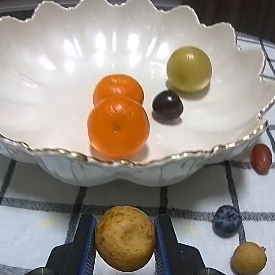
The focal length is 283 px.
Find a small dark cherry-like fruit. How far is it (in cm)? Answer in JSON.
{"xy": [167, 105], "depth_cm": 24.2}
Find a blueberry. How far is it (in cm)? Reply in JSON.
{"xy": [227, 220], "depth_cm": 18.1}
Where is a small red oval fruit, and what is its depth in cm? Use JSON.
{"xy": [260, 158], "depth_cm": 22.4}
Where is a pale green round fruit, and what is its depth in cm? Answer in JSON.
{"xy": [189, 68], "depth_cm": 26.1}
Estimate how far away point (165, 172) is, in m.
0.155
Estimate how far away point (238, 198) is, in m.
0.208
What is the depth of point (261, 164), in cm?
22.2
